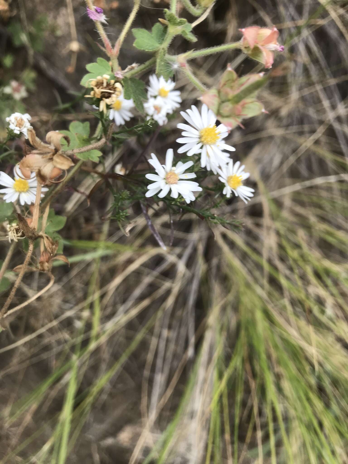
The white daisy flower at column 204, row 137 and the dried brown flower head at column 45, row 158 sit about 51 mm from each other.
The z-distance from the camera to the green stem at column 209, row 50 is 129 mm.
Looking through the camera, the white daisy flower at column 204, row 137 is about 140 mm away.
